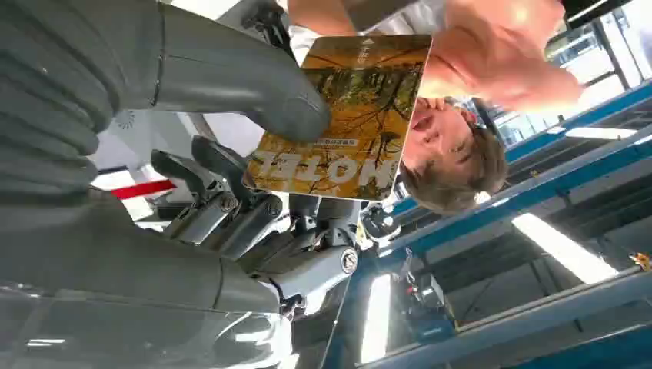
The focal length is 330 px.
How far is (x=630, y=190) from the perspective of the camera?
3148 millimetres

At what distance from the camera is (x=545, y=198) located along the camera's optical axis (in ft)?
12.34

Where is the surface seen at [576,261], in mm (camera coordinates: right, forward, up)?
(1784, 2355, -534)

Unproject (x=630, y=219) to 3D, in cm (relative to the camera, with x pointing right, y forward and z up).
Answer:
(270.4, 292.9, -28.8)

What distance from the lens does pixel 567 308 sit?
2.05m

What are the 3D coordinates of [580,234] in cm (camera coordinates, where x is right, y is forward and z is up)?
(236.2, 306.1, -44.4)

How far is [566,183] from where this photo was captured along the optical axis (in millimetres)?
3710

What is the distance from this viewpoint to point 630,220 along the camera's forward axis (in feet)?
9.61

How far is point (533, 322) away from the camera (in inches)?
83.12

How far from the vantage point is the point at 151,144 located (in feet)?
4.31

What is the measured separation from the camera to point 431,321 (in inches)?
87.87

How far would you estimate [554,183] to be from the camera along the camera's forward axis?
3717 millimetres
